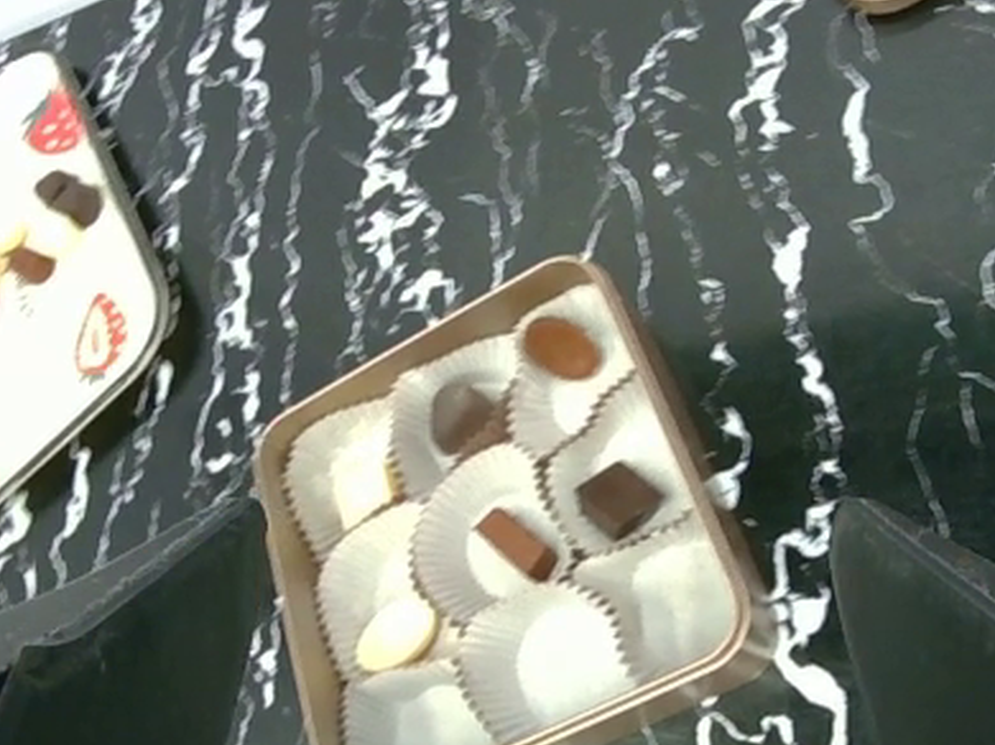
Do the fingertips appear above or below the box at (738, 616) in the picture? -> Above.
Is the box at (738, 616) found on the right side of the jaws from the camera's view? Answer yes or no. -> Yes.
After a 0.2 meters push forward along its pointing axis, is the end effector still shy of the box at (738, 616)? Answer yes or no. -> No.
